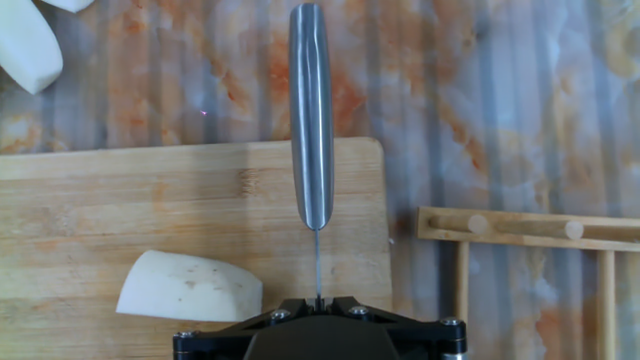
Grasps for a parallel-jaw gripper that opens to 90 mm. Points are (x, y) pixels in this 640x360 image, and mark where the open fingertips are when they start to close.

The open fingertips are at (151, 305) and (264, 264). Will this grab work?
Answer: No

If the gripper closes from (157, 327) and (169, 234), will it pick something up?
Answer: Yes

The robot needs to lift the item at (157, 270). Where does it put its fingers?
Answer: [[194, 331], [207, 240]]

